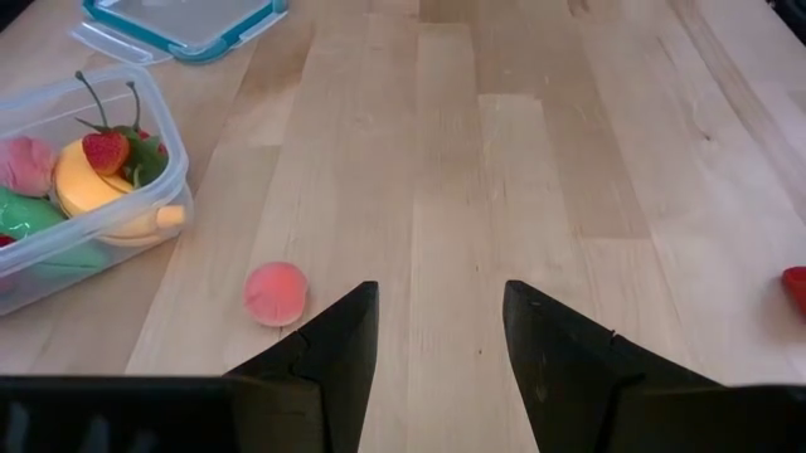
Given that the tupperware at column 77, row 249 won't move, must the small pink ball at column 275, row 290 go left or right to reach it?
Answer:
left
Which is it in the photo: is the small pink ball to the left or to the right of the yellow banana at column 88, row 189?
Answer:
right
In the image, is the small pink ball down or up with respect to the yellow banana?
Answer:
down
